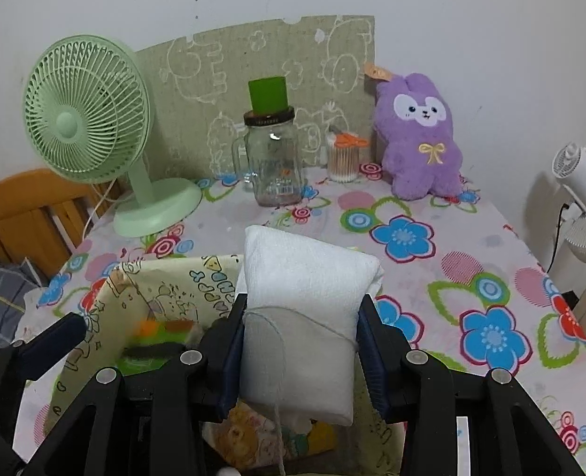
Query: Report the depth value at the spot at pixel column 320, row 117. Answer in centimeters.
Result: About 48.3 centimeters.
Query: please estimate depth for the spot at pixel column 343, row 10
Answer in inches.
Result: About 14.3 inches.
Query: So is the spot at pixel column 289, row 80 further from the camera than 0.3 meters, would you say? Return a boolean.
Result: True
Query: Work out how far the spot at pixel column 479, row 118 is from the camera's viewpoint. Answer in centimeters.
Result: About 45.8 centimeters.
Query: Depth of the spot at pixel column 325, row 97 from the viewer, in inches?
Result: About 18.1 inches.
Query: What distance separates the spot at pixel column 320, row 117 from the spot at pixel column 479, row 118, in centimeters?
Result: About 32.7 centimeters.
